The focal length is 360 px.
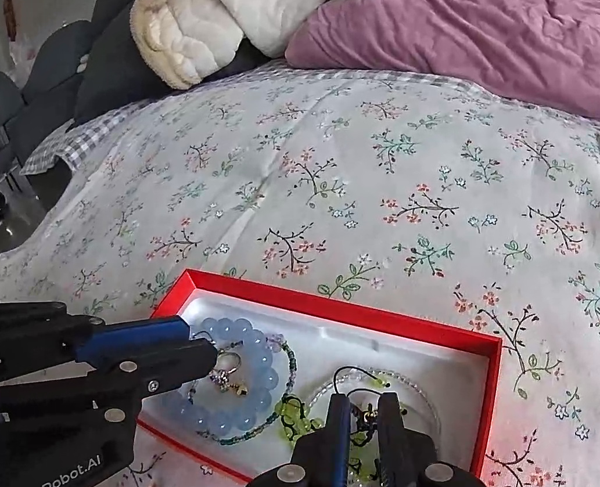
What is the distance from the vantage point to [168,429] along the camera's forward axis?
144 millimetres

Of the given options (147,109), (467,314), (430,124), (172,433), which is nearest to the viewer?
(172,433)

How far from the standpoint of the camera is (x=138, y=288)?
0.28 meters

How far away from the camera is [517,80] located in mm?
408

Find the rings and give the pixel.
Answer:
(227,373)

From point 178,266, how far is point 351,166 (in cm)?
17.4

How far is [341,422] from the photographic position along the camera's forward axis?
0.311 feet

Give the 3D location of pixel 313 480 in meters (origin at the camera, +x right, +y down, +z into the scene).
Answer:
(0.001, 0.054, 0.070)

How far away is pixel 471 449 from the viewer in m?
0.11

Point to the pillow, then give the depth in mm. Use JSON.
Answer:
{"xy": [525, 34], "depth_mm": 388}

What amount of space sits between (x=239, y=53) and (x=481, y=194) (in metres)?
0.60

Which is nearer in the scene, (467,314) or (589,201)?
(467,314)

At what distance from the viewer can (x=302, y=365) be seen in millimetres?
167

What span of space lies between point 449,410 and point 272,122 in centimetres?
35.5

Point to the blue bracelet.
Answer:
[246,338]

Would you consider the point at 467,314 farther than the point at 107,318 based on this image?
No

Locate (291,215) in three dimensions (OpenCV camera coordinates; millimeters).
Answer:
(-8, -23, 301)

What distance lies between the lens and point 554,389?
0.15 meters

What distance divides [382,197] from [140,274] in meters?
0.22

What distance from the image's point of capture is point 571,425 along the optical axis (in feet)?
0.44
